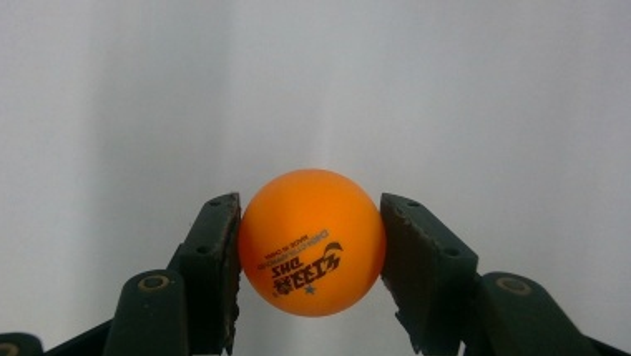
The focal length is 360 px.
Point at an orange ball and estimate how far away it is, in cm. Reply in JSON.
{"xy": [311, 238], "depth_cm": 7.3}
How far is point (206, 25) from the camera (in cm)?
18.2
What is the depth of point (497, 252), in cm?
17.3
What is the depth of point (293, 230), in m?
0.07
